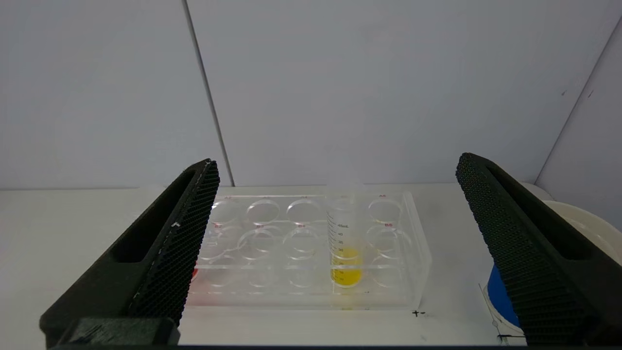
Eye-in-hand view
Guess how far the point at (318, 35) is from the lens. (Unit: cm)
Answer:
Roughly 30.2 centimeters.
camera to the yellow tube at pixel (346, 243) distance pls
(Unit: cm)
Answer:
Roughly 24.1 centimeters from the viewpoint.
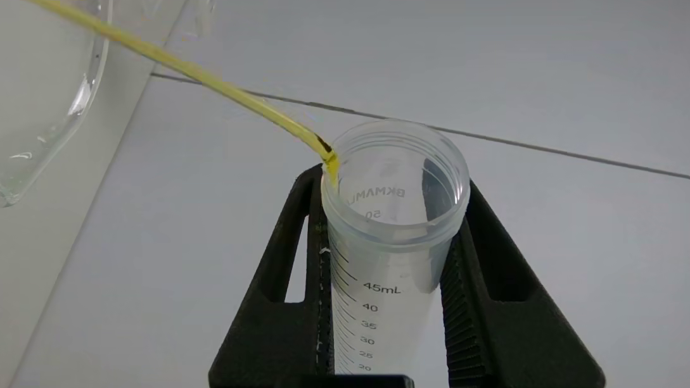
Guess how far the stream at pixel (159, 58) is from the lens. (Unit: cm)
Answer:
Roughly 37.4 centimeters.
camera to the tube at pixel (381, 276) distance pls
(Unit: cm)
Answer:
Roughly 13.7 centimeters from the viewpoint.
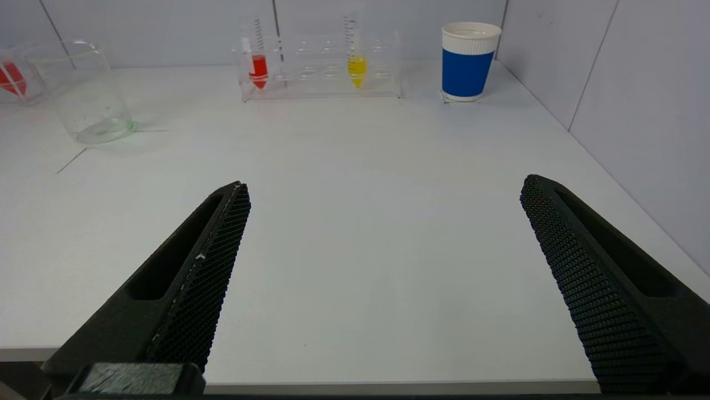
Guess how far the point at (341, 275) is from the lens. (Unit: cm)
Answer:
Roughly 27.1 centimeters.
camera to the yellow tube at pixel (357, 60) distance pls
(Unit: cm)
Answer:
Roughly 51.9 centimeters from the viewpoint.
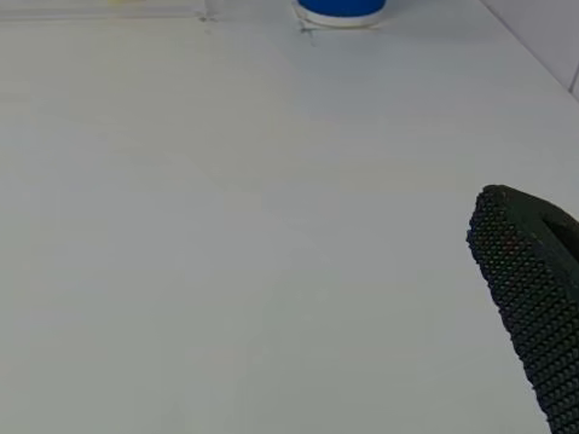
Guess how far the point at (267, 391) is from the lens. (Unit: cm)
Answer:
Roughly 27.8 centimeters.
camera to the point at (375, 41) distance pls
(Unit: cm)
Answer:
Roughly 52.5 centimeters from the viewpoint.
